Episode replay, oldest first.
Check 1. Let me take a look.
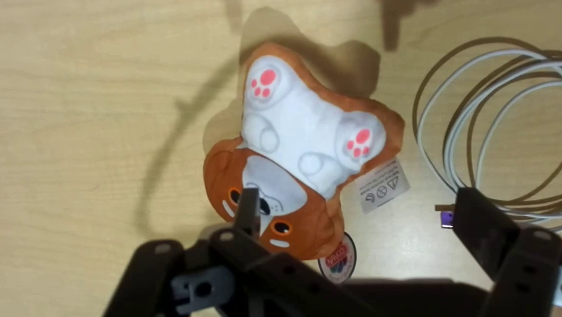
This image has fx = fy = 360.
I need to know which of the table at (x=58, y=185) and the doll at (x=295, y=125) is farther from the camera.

the table

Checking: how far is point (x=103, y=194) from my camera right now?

30.9 cm

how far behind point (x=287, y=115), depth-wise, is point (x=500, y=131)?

3.5 cm

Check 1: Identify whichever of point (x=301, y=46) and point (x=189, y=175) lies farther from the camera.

point (x=189, y=175)

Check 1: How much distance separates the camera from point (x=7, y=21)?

27.4 cm

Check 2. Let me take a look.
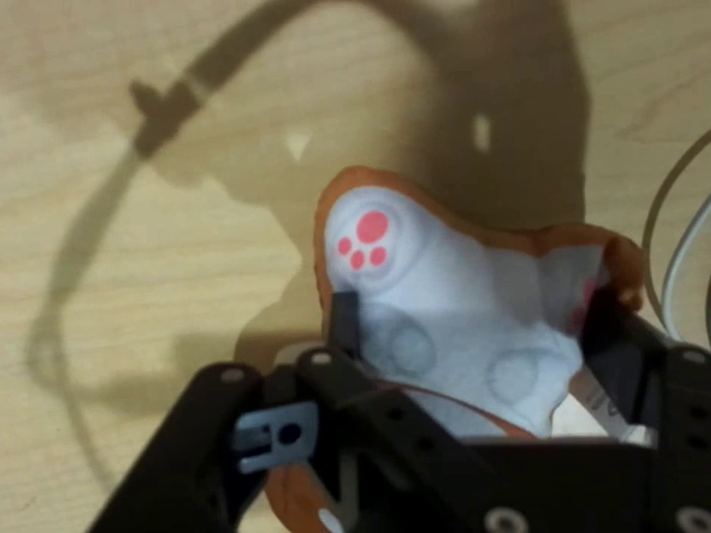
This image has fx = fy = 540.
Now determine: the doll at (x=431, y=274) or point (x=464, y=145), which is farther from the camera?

point (x=464, y=145)

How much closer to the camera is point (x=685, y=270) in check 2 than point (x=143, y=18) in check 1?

6.8 cm

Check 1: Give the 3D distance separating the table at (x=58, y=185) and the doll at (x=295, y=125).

22.9 cm

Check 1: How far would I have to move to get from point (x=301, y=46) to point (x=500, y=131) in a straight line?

14.7 cm

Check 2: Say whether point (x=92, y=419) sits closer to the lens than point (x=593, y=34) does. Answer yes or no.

no

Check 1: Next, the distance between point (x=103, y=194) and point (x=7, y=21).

14.5 cm

